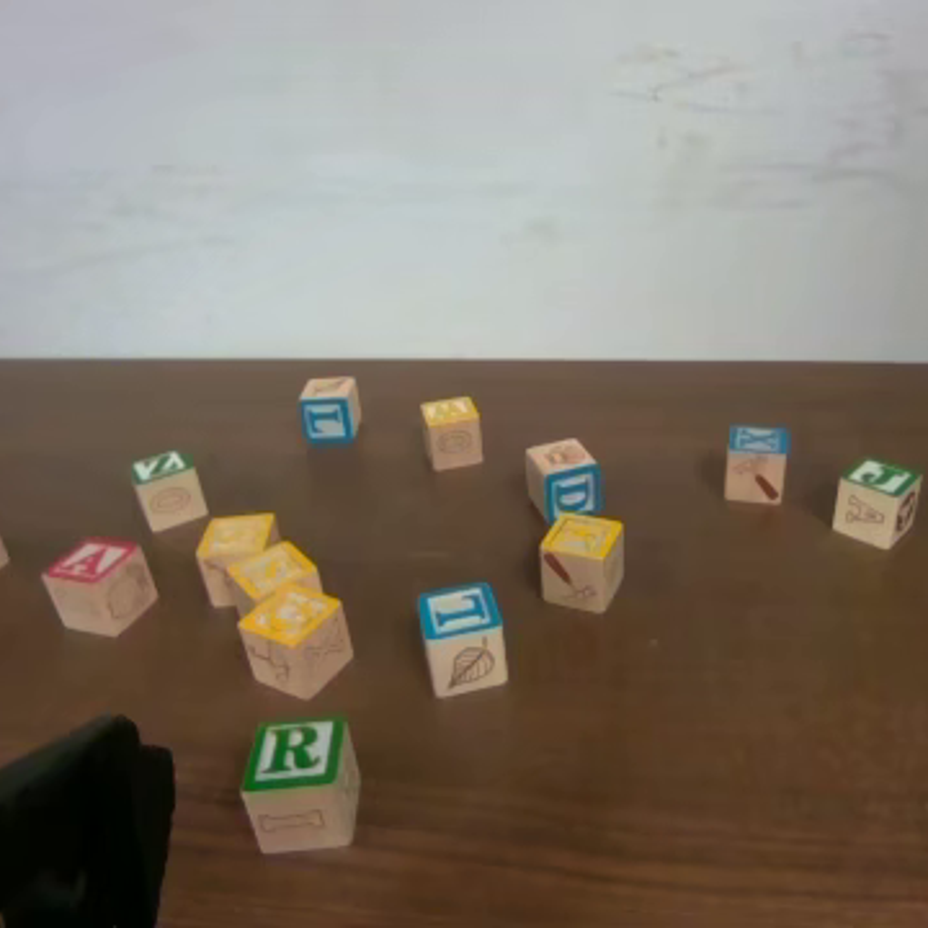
If the camera image were accidentally flipped horizontally twice, which side of the gripper would the cube at x=96, y=581 be on, right or left?
[1] left
[2] right
[1] left
Suppose the picture is spun 180°: on which side of the cube at x=96, y=581 does the block at x=297, y=790 land, left or right?
[1] right
[2] left
[2] left
After turning the picture upside down, would the cube at x=96, y=581 end up nearer the top edge than the block at x=297, y=790?
[1] yes
[2] no
[2] no
If the photo were a map with north at the top, would the cube at x=96, y=581 be north of the block at x=297, y=790?
[1] yes
[2] no
[1] yes
